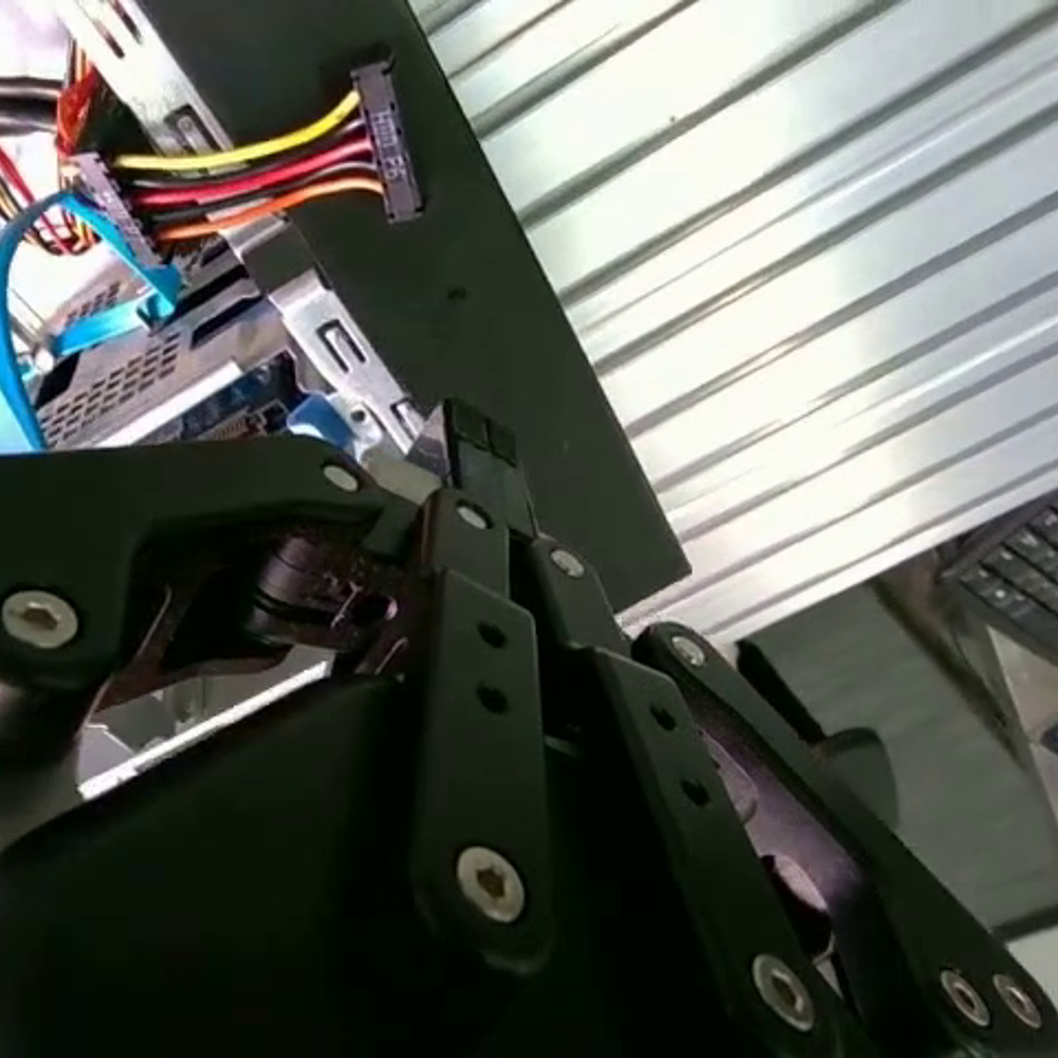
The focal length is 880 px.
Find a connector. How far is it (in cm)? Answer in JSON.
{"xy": [373, 78], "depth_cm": 13.1}
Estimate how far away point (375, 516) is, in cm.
11.6
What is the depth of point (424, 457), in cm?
15.4
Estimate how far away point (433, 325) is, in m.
0.173
